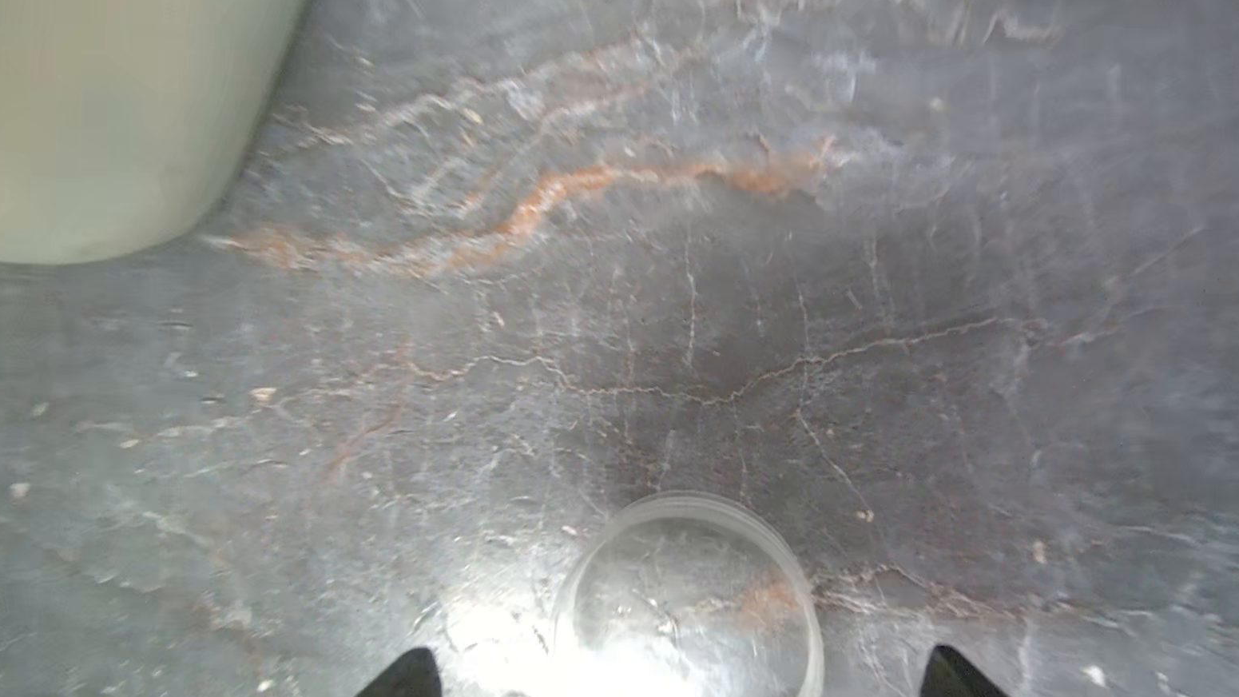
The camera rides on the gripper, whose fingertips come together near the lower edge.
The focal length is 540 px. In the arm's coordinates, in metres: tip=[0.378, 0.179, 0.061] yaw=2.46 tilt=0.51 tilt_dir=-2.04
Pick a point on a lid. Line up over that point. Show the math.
Lid: at (675, 577)
Where the gripper would land: (706, 602)
Gap right in the picture ≈ -0.009 m
Gap up in the picture ≈ 0.006 m
Picture right, in the arm's axes = (cos(yaw), sin(yaw)) = (cos(2.46), sin(2.46)) = (-0.777, 0.630)
Picture up, in the arm's axes = (-sin(yaw), cos(yaw)) = (-0.630, -0.777)
Move = gap right × picture right + gap up × picture up = -0.009 × (-0.777, 0.630) + 0.006 × (-0.630, -0.777) = (0.003, -0.010) m
Goal = tip + move = (0.378, 0.179) + (0.003, -0.010) = (0.381, 0.169) m
Length of the move = √(0.003² + (-0.010)²) = 0.010 m
Lined up before the move (within 0.02 m)? 0.010 < 0.02, so yes
